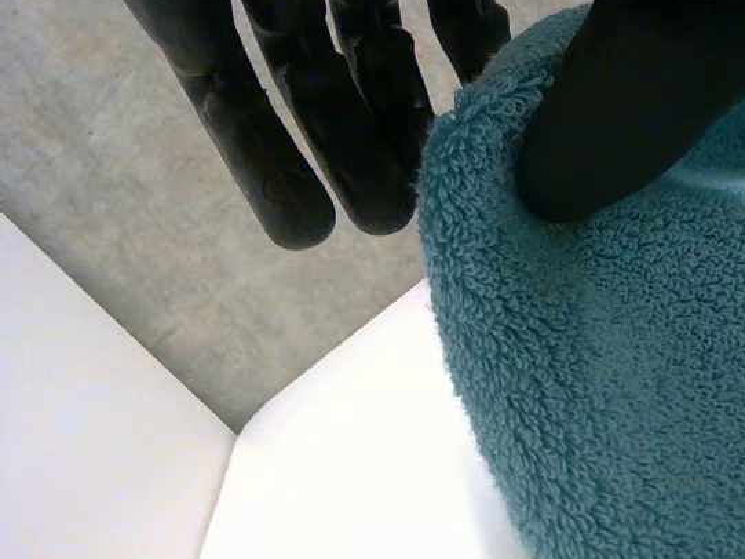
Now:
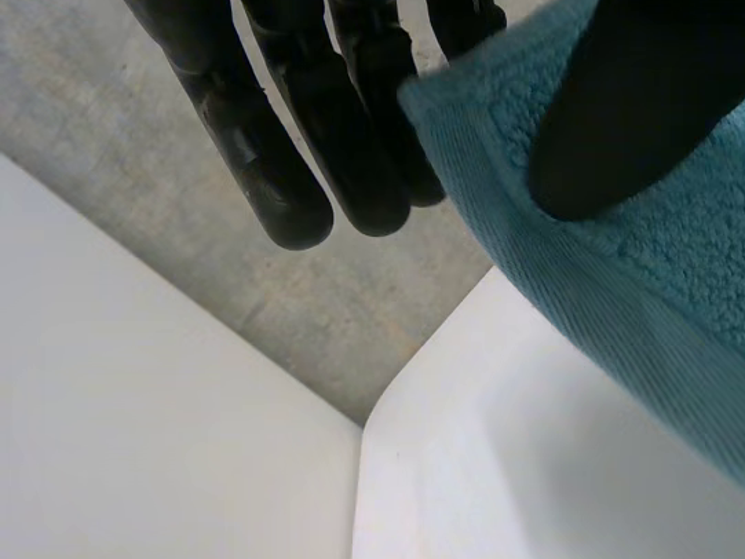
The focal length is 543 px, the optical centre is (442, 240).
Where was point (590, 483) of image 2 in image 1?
out of view
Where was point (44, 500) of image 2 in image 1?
out of view
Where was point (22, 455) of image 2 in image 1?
out of view
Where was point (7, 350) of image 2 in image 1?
out of view
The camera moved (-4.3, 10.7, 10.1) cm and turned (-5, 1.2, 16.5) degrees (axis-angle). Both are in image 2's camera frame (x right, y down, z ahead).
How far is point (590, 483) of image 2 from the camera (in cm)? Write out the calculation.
Same point in image 1: out of view, so can't triangulate
Depth by eye ~ 17.7 cm
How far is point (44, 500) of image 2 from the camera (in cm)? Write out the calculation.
Same point in image 1: out of view, so can't triangulate
Depth by eye ~ 25.4 cm
